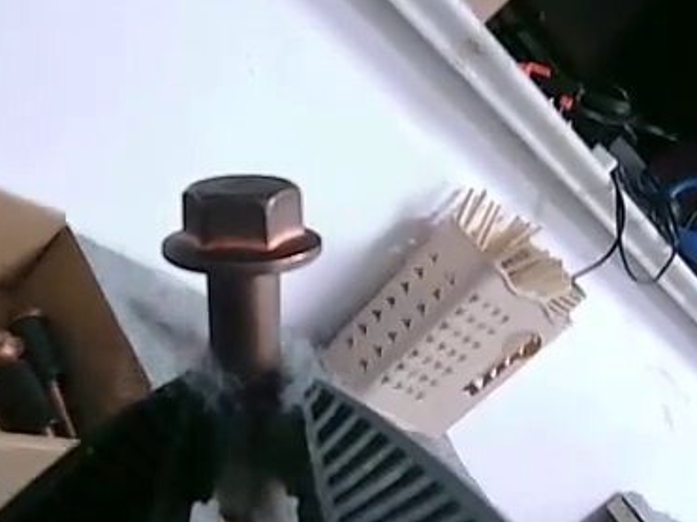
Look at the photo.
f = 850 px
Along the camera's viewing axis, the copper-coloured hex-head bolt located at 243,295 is 109 mm out.
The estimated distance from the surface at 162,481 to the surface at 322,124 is 481 mm.
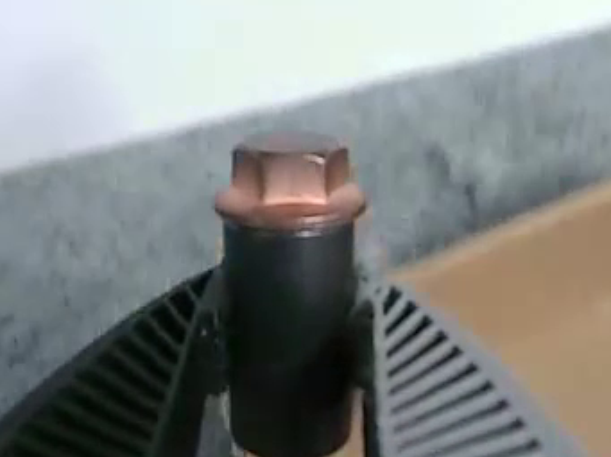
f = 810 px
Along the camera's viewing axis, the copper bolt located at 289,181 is 109 mm out.
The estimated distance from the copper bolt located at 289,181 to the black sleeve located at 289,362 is 27 mm.
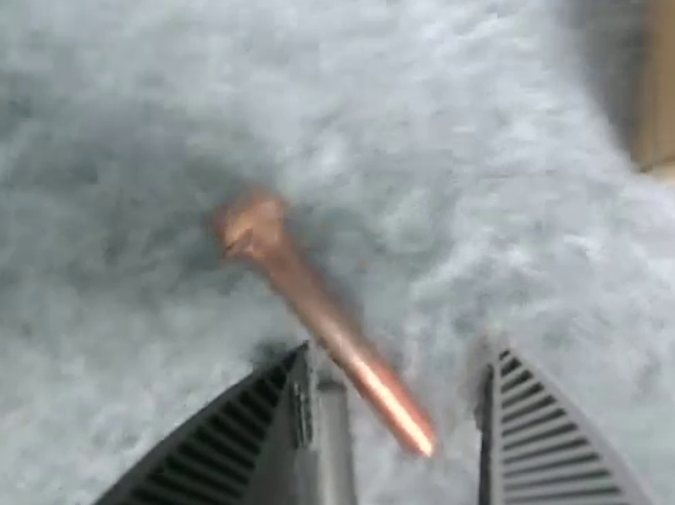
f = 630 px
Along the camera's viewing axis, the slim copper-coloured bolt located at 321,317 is 150 mm out.
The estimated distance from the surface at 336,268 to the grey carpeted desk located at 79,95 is 74 mm.
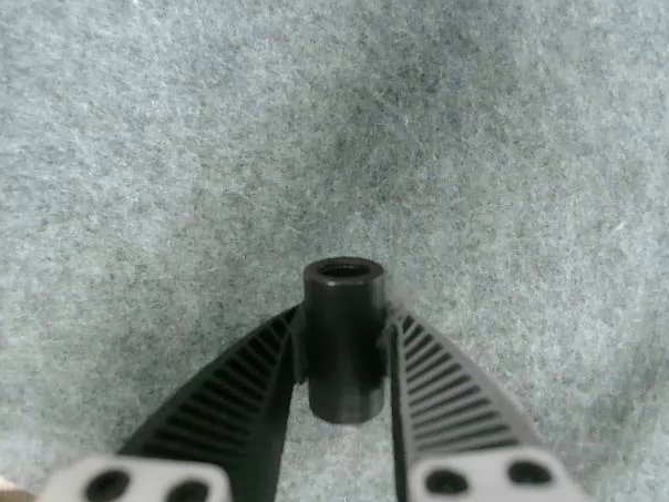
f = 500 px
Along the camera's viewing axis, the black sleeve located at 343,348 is 122 mm out.
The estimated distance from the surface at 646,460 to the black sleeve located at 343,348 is 200 mm.
